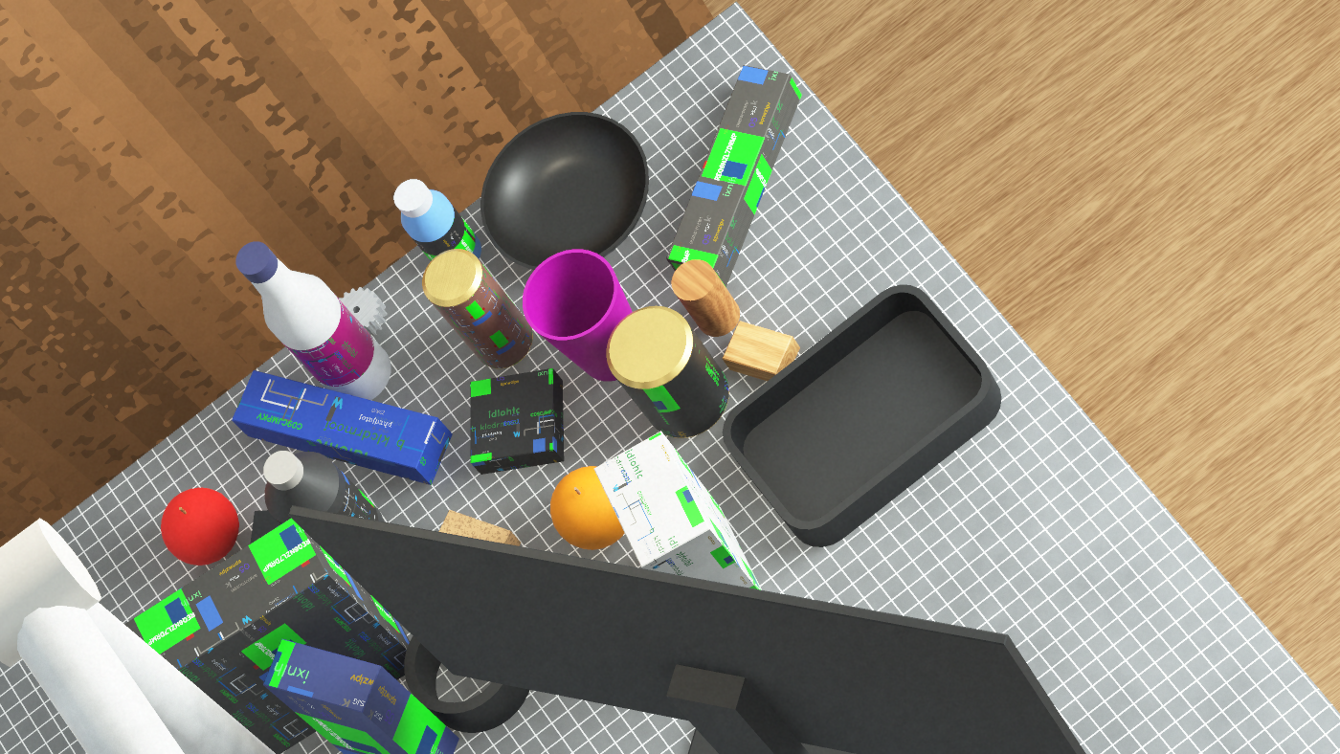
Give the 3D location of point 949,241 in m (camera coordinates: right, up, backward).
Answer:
(0.296, 0.143, -4.088)

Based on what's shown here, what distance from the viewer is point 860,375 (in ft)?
10.47

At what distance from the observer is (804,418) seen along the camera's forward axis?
3.19m

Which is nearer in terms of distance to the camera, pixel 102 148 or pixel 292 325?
pixel 292 325

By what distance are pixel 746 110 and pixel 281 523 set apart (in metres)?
0.53

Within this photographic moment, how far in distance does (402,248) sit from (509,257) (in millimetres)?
568

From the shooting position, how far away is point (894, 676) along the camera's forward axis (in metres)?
2.69

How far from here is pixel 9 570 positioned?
2.54 meters

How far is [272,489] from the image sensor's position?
317.8 cm

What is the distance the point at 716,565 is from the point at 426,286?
36.1 cm

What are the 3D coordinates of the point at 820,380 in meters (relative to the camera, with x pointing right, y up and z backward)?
(0.125, -0.003, -3.201)

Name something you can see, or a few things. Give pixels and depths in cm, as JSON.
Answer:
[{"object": "tray", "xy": [861, 415], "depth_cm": 317.6}]

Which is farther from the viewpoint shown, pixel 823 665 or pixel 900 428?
pixel 900 428

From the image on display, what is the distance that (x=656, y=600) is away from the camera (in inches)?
105.94

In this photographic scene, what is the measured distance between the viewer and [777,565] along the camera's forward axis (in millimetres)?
3147

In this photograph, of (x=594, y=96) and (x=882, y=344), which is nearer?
(x=882, y=344)

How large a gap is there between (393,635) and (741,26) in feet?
2.06

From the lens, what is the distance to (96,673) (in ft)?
8.30
